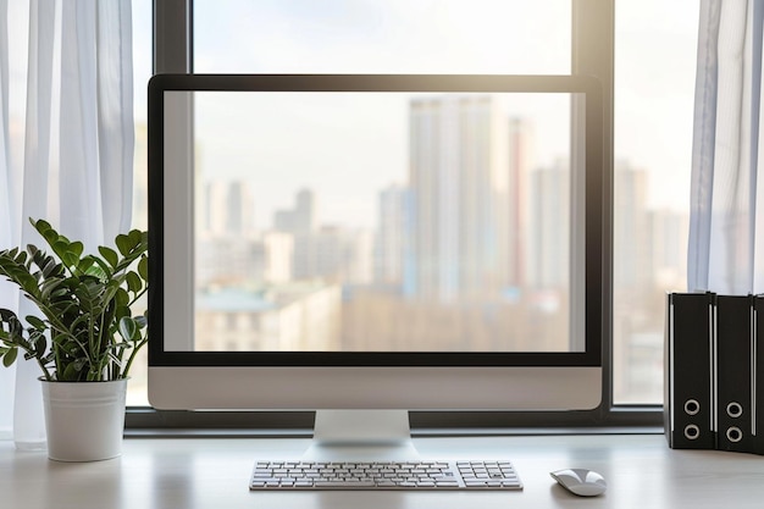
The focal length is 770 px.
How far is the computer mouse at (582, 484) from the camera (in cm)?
122.1
